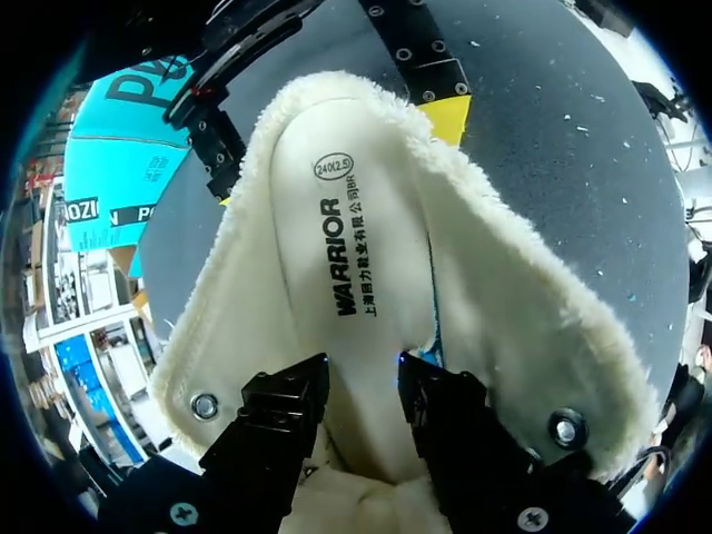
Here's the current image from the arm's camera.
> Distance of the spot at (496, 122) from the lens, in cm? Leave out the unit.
8.3
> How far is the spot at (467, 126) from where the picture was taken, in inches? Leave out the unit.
3.5
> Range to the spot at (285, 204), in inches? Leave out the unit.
3.8
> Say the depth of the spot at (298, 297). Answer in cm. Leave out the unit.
10.5
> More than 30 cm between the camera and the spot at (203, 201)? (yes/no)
No.
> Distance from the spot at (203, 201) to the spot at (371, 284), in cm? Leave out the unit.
18.2
